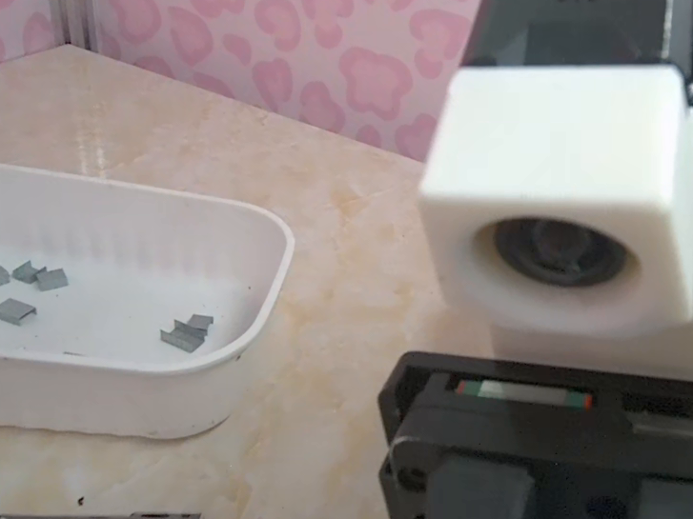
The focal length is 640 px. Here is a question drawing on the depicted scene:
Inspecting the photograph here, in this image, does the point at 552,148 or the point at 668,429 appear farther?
the point at 668,429

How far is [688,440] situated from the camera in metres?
0.12

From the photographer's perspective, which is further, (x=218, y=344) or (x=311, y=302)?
(x=311, y=302)

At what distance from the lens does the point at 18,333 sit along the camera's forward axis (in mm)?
476

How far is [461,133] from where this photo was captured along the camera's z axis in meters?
0.09

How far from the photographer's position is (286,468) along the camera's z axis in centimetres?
40.0

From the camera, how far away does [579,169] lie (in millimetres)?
73

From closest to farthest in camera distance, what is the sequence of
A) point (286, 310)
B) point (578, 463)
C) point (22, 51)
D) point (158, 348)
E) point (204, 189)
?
point (578, 463) → point (158, 348) → point (286, 310) → point (204, 189) → point (22, 51)

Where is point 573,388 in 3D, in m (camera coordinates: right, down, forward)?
(0.050, 0.027, 0.136)

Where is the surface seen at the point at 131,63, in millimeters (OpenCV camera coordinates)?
(-255, -235, 912)

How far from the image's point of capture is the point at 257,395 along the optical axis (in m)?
0.44

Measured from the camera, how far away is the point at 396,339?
0.49m

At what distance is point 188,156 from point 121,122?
0.284ft

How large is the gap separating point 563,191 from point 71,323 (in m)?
0.46

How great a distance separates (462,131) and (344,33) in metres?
0.71

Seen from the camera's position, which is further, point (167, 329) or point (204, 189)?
point (204, 189)

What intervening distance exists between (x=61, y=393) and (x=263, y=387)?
0.11 meters

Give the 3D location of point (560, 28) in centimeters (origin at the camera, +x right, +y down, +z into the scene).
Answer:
(2.7, -2.8, 7.8)

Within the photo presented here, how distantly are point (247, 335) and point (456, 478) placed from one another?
268 millimetres

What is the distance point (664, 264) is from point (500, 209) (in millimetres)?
23

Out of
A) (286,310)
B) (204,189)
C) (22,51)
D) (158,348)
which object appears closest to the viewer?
(158,348)

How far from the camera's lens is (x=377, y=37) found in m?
0.75

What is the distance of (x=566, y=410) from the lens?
130mm
